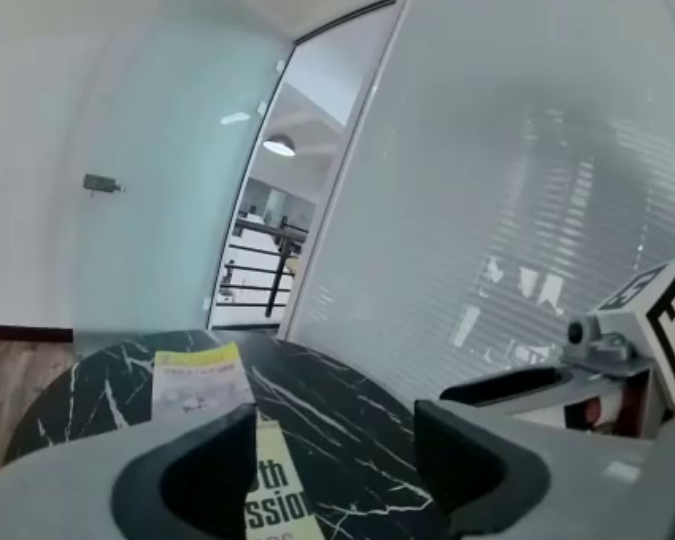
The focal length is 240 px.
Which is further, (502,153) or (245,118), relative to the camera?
(245,118)

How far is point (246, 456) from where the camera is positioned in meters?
0.065

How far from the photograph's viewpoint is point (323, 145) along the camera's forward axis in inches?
108.23

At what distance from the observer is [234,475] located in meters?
0.059

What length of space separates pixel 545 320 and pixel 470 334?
6.51 inches

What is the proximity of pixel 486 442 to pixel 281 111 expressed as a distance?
2999 mm

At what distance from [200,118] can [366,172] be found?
4.044ft

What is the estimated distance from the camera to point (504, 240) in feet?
1.517

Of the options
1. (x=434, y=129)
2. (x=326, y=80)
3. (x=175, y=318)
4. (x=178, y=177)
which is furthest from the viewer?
(x=326, y=80)

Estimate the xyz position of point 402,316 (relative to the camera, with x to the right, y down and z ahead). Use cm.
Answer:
(17.2, 12.2, 60.9)

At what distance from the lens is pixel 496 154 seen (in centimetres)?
47.7

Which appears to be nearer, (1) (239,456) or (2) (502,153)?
(1) (239,456)

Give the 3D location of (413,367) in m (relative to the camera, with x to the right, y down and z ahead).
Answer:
(0.198, 0.252, 0.572)

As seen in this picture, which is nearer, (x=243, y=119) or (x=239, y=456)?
(x=239, y=456)

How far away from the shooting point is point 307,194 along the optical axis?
9.741 ft

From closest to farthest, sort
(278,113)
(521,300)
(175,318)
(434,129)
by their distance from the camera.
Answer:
1. (521,300)
2. (434,129)
3. (175,318)
4. (278,113)

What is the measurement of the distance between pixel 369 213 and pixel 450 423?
685mm

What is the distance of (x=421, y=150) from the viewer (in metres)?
0.605

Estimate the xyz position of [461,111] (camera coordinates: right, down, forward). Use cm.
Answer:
(31.9, -42.0, 53.2)

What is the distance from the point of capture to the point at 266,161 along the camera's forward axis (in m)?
2.600

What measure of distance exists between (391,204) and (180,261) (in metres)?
1.421

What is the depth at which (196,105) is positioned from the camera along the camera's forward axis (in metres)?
1.197

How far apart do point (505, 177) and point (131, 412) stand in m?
0.830
